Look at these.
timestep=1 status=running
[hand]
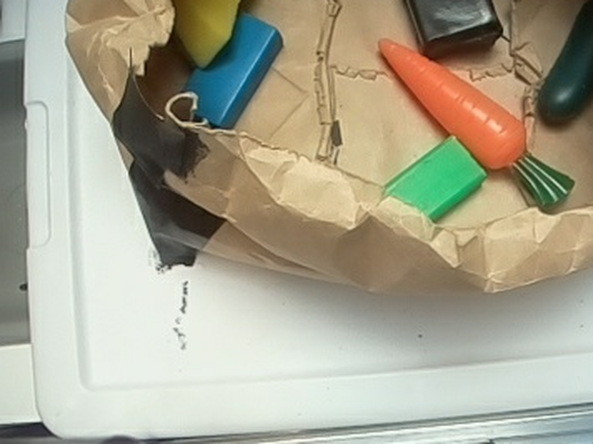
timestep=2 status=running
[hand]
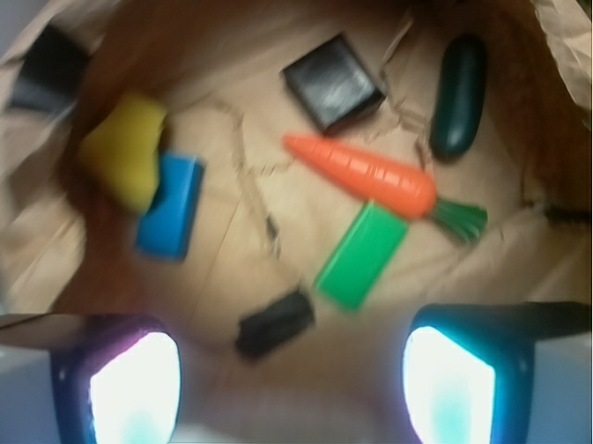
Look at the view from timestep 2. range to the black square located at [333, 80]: 18.1 cm
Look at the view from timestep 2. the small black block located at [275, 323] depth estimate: 19.9 cm
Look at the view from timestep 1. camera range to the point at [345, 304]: 30.2 cm
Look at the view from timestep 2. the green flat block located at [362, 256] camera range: 18.8 cm
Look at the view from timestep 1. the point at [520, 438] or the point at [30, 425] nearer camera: The point at [520, 438]
